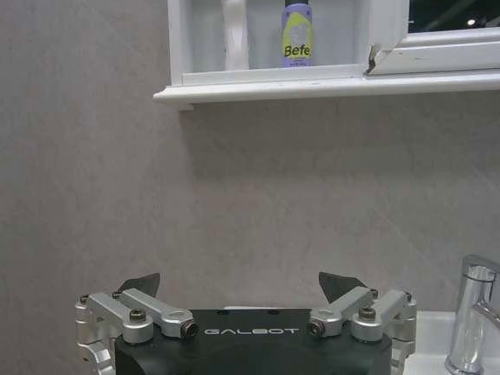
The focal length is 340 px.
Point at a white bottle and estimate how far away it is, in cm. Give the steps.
Location: (233, 0)
Edges: (224, 29), (246, 27)
Size in pixels = √((246 − 224)² + (29 − 27)²) = 22 px
Physical size ≈ 3.3 cm
Depth = focal length × physical size / size in pixels = 340 × 3.3 / 22 = 51.0 cm
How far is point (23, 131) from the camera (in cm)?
65.9
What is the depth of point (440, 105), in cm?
54.7
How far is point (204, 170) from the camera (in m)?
0.618
